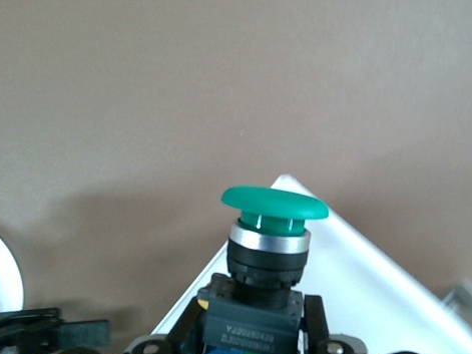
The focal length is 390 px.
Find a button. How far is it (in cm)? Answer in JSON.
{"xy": [274, 202], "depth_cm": 13.4}
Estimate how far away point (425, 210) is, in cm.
33.4
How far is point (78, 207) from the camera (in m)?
0.379
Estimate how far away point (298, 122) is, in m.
0.339
